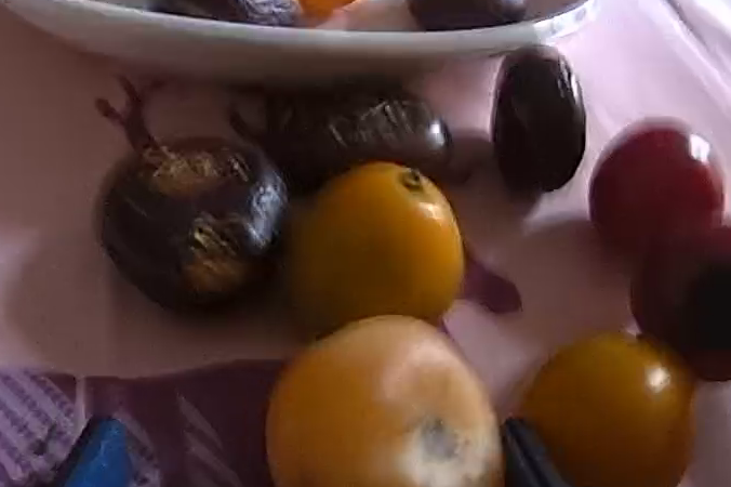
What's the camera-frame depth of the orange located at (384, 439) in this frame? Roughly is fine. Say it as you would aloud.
Nine centimetres

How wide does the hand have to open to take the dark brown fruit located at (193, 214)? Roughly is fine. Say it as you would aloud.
Four centimetres

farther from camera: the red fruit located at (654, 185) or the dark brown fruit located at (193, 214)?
The red fruit

